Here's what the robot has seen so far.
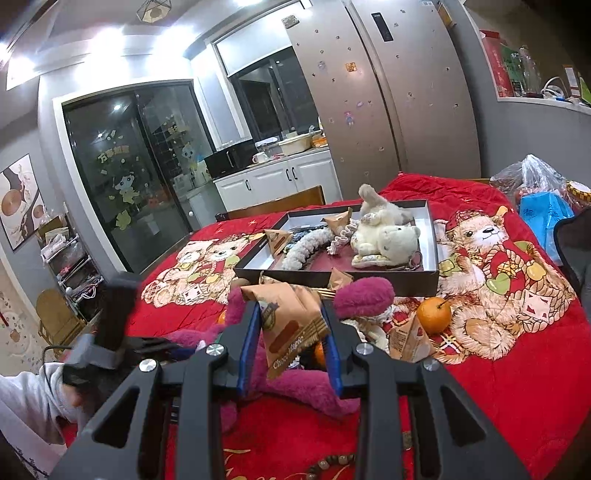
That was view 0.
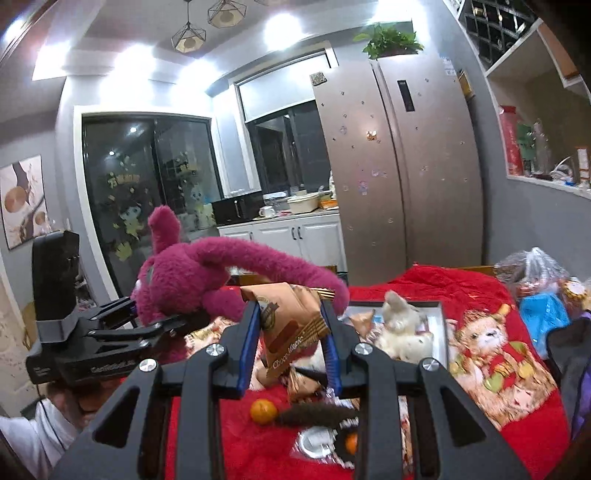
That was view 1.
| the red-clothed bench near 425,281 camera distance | 51 cm |
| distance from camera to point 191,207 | 215 cm |
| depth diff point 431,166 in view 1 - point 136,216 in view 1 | -58 cm |
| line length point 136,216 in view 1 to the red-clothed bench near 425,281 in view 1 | 197 cm |
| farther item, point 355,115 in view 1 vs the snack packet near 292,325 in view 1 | point 355,115 in view 1 |
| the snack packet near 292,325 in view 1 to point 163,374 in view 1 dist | 6 cm |
